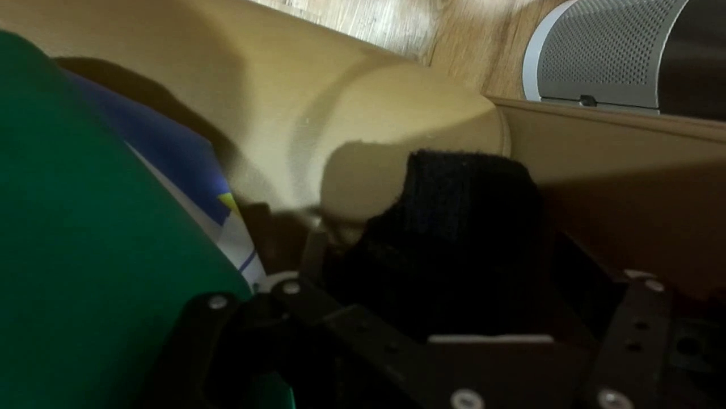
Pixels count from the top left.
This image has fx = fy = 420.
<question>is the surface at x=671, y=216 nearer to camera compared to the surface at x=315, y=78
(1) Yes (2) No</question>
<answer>(1) Yes</answer>
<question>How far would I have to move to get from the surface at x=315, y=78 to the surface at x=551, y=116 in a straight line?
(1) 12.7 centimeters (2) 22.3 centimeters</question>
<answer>(1) 12.7 centimeters</answer>
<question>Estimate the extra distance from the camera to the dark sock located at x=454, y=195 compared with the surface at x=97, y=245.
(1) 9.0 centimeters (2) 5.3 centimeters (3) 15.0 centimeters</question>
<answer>(2) 5.3 centimeters</answer>
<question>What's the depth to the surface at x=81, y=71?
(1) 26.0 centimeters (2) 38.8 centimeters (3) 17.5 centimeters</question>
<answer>(3) 17.5 centimeters</answer>
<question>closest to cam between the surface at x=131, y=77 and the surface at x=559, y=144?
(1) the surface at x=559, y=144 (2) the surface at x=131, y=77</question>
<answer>(2) the surface at x=131, y=77</answer>
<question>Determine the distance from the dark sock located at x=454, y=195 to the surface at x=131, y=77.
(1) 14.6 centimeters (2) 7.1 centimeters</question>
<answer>(1) 14.6 centimeters</answer>
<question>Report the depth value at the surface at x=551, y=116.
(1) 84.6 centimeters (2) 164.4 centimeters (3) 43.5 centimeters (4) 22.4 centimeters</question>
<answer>(4) 22.4 centimeters</answer>
